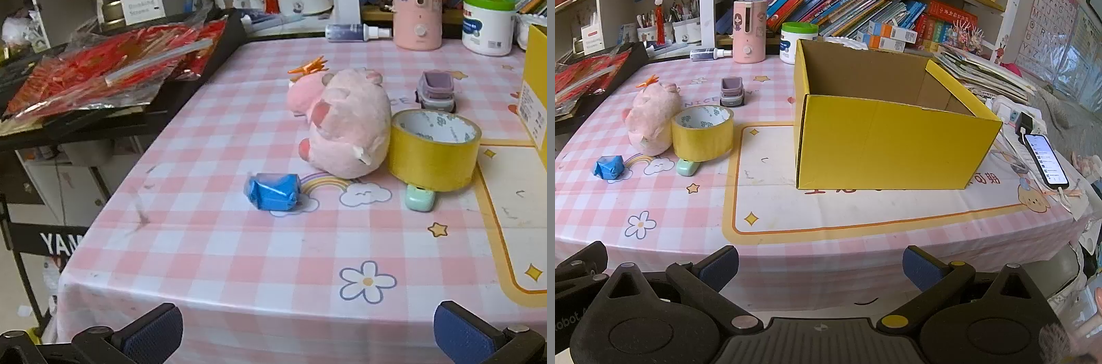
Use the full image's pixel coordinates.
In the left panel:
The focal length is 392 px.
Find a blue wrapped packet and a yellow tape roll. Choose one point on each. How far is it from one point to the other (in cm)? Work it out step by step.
Blue wrapped packet: at (273, 191), depth: about 32.7 cm
Yellow tape roll: at (433, 149), depth: about 30.0 cm
Offset in the image plane: about 13.4 cm
Depth offset = 32.7 - 30.0 = 2.7 cm
Total distance = sqrt(offset in the image plane^2 + depth offset^2) = sqrt(13.4^2 + 2.7^2) = 13.7 cm
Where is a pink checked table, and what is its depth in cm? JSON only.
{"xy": [256, 247], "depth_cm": 31.0}
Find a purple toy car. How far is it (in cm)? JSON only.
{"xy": [437, 91], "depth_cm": 41.3}
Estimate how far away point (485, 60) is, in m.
0.57
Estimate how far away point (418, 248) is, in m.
0.29
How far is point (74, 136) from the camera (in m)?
0.56
